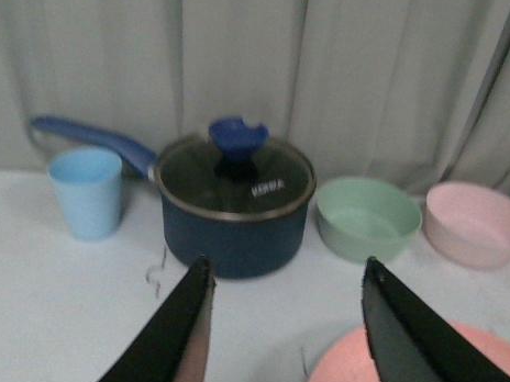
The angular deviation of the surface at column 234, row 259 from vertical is 9°.
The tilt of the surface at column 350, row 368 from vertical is 62°.
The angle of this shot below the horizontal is 34°.
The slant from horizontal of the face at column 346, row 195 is 71°.
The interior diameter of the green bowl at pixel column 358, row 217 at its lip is 0.107 metres.
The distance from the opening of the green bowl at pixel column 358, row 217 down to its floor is 0.045 metres.
